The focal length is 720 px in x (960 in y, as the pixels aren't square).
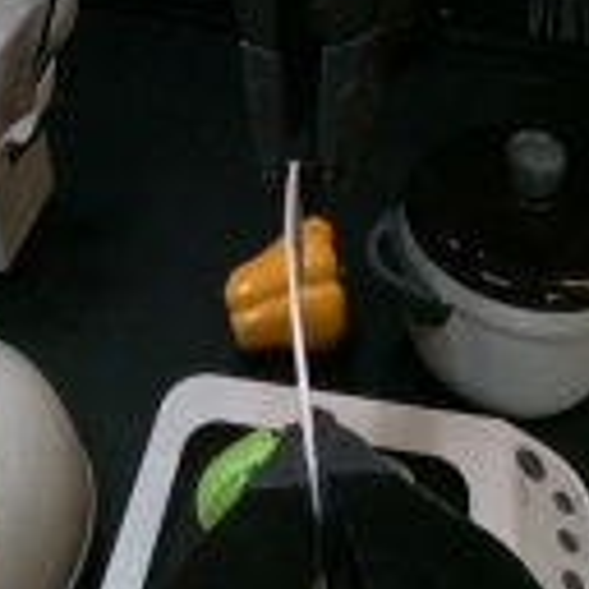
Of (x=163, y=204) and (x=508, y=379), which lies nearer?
(x=508, y=379)

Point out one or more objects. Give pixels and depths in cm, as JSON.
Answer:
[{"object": "lidded pot", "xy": [540, 269], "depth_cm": 33.4}]

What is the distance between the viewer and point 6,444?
0.888 ft

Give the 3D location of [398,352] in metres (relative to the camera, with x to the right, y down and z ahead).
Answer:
(0.058, 0.024, 0.401)

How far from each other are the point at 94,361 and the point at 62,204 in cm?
13.2

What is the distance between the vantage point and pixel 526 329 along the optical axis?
0.335 m

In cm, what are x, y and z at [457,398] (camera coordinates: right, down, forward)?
(8.6, 4.1, 37.9)

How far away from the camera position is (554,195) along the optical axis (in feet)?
1.175

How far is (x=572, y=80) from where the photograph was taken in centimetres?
61.9

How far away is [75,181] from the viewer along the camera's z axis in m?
0.512

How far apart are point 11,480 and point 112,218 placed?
23.5 centimetres

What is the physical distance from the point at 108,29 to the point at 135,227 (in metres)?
0.254

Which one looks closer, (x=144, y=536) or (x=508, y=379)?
(x=144, y=536)

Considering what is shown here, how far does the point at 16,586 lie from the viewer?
265 millimetres

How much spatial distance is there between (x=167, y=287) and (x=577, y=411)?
238 millimetres

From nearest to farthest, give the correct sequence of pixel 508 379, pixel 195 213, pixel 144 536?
pixel 144 536
pixel 508 379
pixel 195 213

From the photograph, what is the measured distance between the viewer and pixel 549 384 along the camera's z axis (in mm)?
353

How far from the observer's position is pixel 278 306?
0.379 metres
